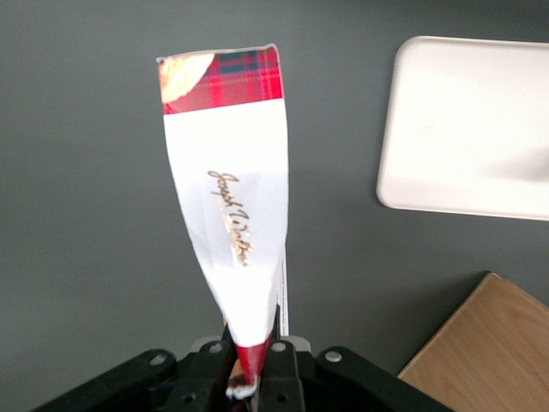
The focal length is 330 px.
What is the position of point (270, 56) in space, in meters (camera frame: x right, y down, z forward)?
(-0.002, -0.054, 0.115)

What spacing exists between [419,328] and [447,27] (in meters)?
0.518

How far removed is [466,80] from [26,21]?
680 mm

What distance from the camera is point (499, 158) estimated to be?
53.6 cm

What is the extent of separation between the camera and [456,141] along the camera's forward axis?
53.1 centimetres

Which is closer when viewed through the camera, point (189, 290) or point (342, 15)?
point (342, 15)

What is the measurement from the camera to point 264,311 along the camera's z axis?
12.2cm

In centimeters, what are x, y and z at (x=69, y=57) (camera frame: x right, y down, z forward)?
(-32.8, -24.1, 52.2)

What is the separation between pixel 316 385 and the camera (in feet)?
0.349

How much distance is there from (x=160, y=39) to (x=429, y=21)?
40.4cm

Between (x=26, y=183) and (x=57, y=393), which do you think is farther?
(x=57, y=393)

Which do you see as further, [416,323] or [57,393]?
[57,393]

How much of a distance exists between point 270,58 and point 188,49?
1.515 ft

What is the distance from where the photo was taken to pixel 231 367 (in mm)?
113

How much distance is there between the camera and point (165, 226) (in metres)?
0.596

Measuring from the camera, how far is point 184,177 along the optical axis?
0.115 m

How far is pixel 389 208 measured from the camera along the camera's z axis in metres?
0.569
